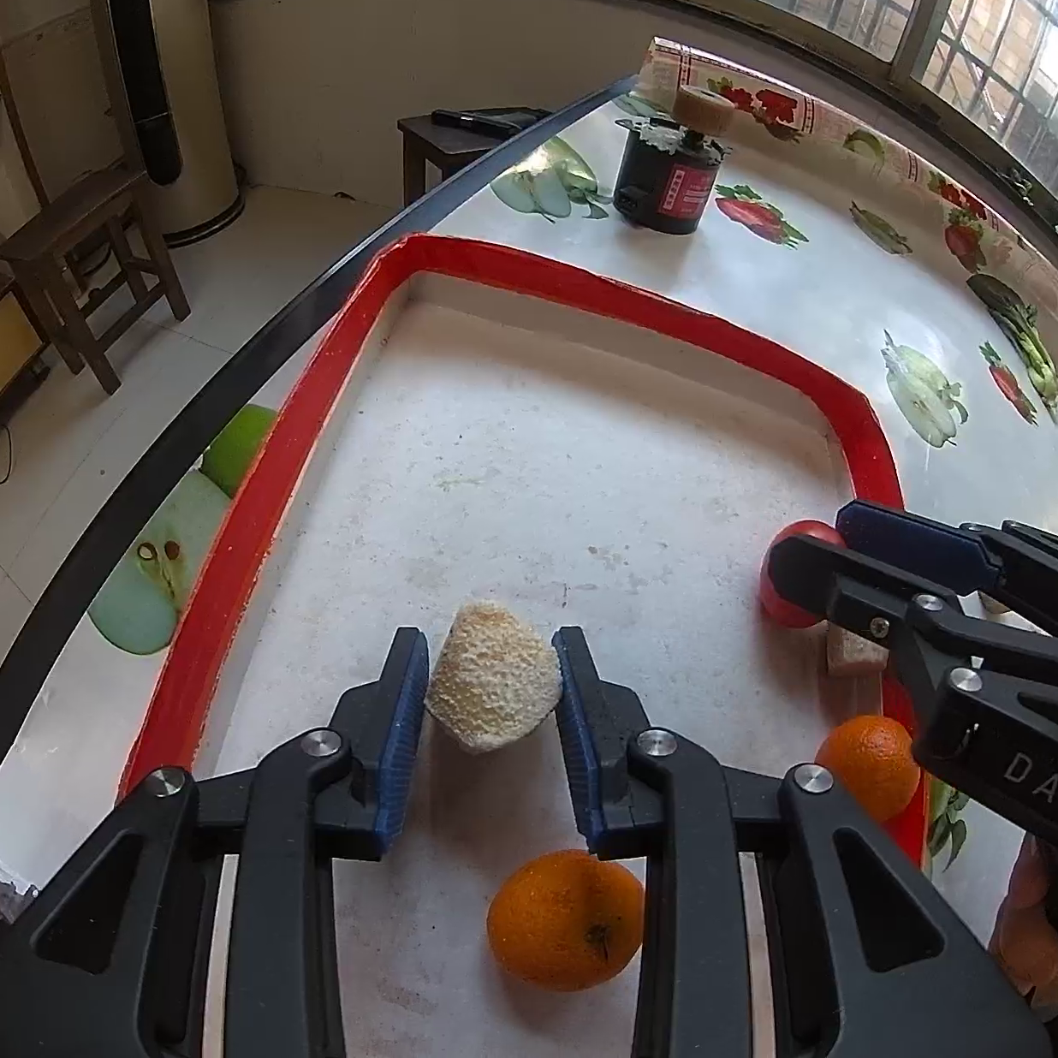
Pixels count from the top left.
[request] open gripper how much for the pale spongy chunk (m)?
[reply] 0.028
[request] distance camera the red tomato
(Unit: m)
[reply] 0.125
[request] Between the orange and the red-rimmed white tray, what's closest to the camera?
[reply] orange
